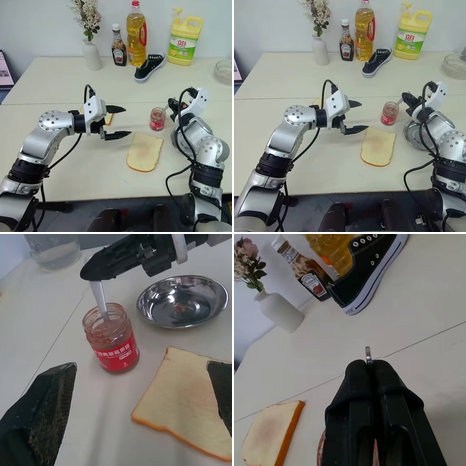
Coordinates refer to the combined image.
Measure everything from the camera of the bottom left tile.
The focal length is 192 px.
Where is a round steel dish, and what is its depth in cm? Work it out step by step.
Position in the image: (183, 299)
Opposite edges: (137, 301), (228, 301)
Apparent size = 228 - 137 = 91 px
Actual size: about 13.8 cm
Distance from the camera = focal length * actual size / apparent size = 192 * 13.8 / 91 = 29.1 cm
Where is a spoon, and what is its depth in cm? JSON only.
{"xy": [100, 299], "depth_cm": 22.4}
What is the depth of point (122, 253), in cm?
19.5
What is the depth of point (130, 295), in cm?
37.6
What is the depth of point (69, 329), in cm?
34.8
